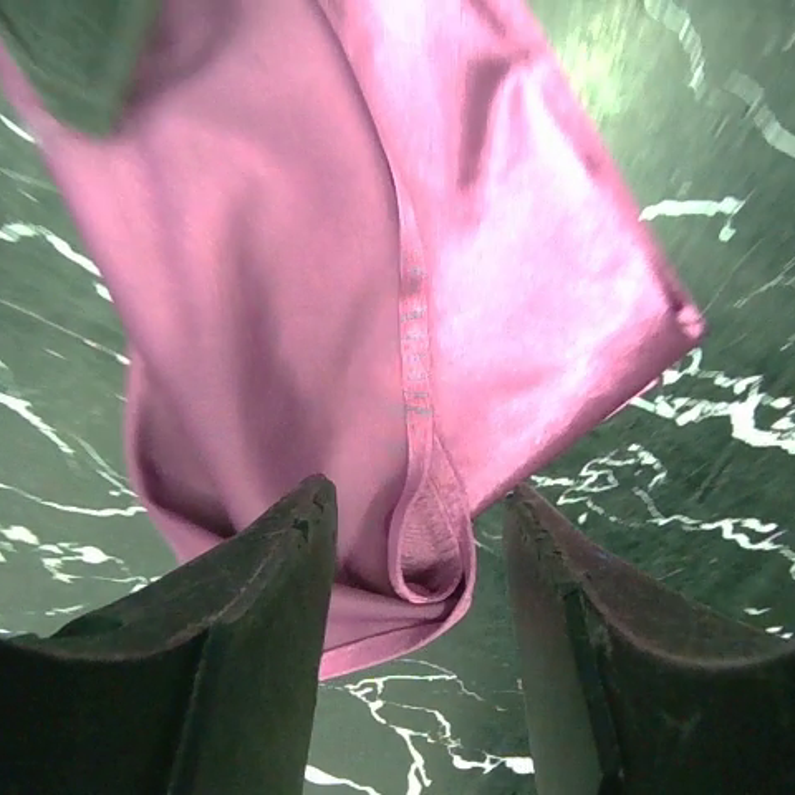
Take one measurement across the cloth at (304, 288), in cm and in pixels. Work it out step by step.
Real size ≈ 14.7 cm
Endpoints: (128, 349), (622, 181)
Size in the image = √((622 - 128)² + (349 - 181)²) = 522 px
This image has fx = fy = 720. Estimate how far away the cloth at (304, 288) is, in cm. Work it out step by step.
Depth = focal length × real size / size in the image = 720 × 14.7 / 522 = 20.3 cm
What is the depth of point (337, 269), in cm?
20.3
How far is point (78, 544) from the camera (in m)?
0.229
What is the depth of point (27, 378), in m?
0.206
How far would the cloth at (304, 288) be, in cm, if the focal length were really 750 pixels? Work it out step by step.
Depth = focal length × real size / size in the image = 750 × 14.7 / 522 = 21.1 cm
